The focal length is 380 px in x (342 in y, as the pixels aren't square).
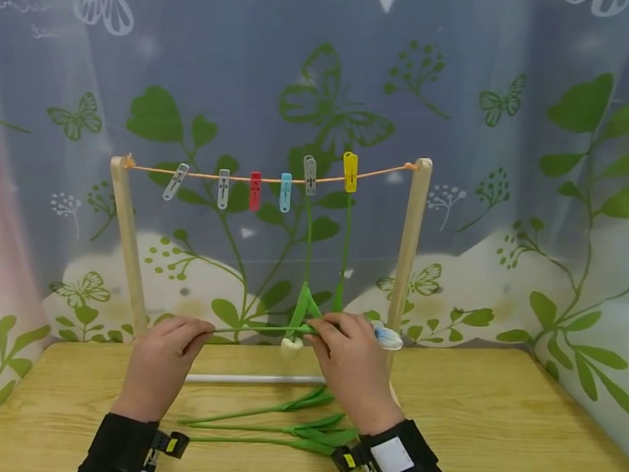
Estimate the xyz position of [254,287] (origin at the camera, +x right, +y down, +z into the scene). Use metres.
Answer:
(-0.111, 0.106, 0.687)

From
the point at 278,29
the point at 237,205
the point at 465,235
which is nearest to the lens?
the point at 278,29

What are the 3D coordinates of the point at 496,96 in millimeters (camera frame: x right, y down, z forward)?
(243, -211, 555)

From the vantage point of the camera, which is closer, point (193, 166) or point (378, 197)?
point (193, 166)

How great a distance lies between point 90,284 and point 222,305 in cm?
24.9

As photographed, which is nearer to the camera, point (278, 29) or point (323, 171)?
point (278, 29)

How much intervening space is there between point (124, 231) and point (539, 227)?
660 mm

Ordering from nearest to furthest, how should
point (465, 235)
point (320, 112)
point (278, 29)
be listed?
point (278, 29) → point (320, 112) → point (465, 235)

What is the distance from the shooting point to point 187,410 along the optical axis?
606 millimetres

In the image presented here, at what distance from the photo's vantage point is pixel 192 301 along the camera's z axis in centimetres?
70.4

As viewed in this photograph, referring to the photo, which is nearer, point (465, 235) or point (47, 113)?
point (47, 113)

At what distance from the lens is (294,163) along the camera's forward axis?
0.559 metres

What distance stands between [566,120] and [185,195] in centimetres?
55.8

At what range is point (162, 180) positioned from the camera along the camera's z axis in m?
0.556

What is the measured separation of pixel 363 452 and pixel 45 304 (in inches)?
24.99

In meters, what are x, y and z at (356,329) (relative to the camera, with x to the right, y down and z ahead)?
(0.053, 0.133, 0.491)

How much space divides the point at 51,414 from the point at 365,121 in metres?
0.721

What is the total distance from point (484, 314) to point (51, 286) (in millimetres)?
827

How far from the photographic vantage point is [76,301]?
0.665 meters

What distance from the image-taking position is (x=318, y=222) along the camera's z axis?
2.051ft

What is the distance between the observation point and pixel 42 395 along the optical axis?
0.602 m

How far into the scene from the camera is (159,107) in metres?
0.503

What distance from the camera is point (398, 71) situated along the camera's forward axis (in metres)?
0.518
